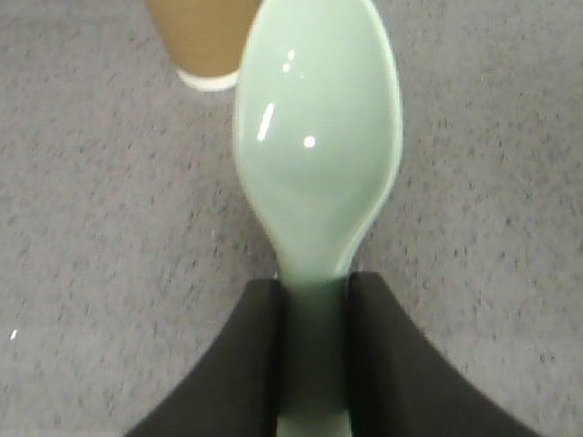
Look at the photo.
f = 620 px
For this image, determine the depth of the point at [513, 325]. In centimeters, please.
Approximately 35.7 centimeters.
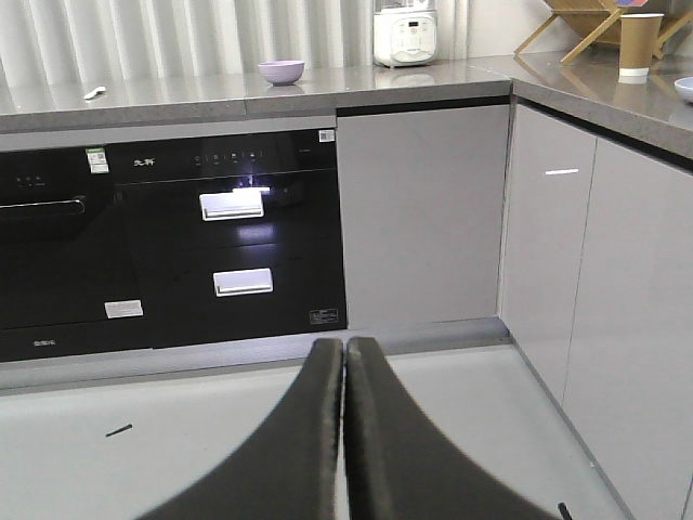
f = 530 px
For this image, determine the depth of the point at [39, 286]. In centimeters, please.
Approximately 149.3 centimeters.
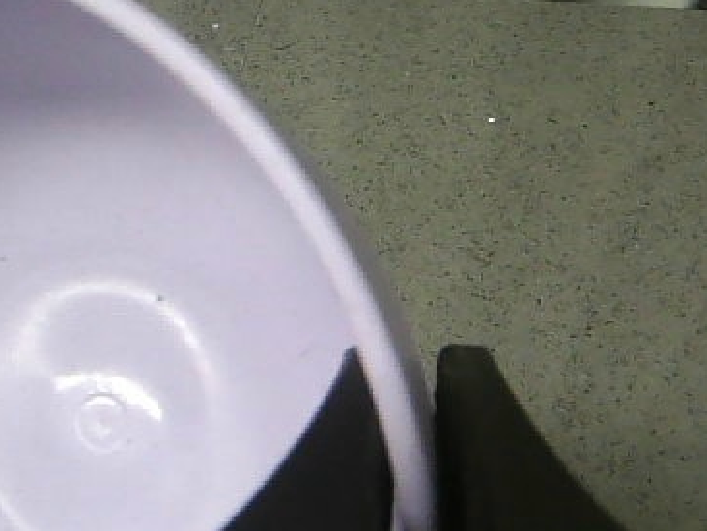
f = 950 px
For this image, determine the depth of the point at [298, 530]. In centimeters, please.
Approximately 7.9 centimeters.
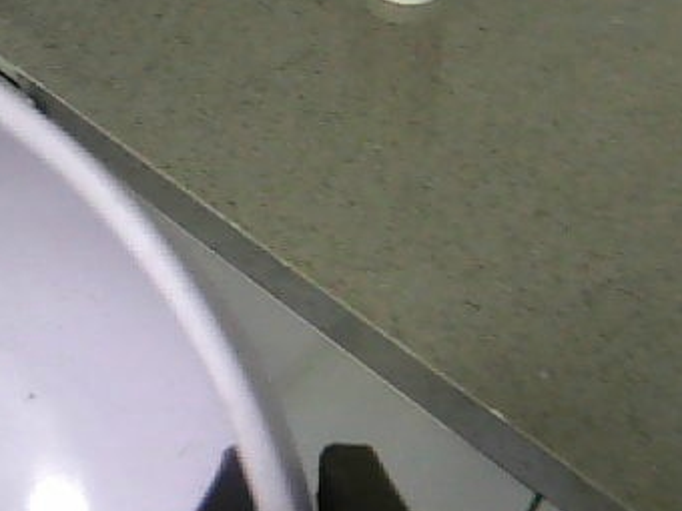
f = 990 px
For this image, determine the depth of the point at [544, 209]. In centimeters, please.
Approximately 58.2 centimeters.
